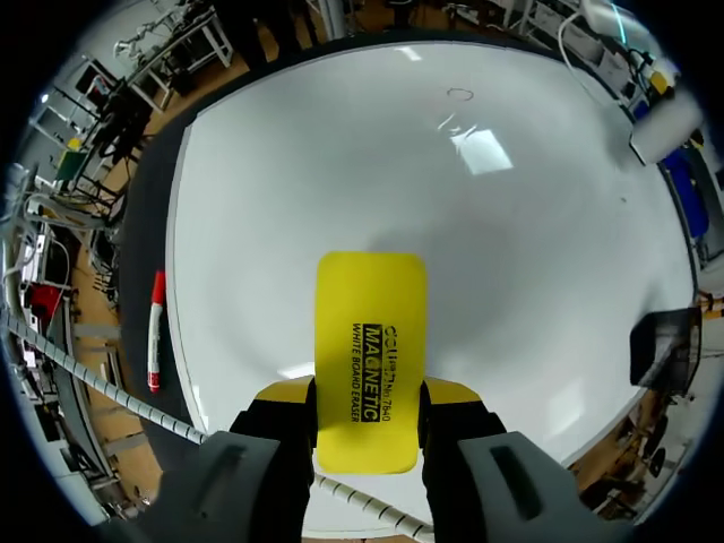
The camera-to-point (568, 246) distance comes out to 0.160 m.
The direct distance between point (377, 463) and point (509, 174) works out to 0.237 m.
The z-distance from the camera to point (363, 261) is 0.100 m.
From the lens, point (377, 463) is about 0.082 m away.
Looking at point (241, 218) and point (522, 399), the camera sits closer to point (522, 399).
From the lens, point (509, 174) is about 0.177 m away.
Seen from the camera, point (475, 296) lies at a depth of 0.163 m.
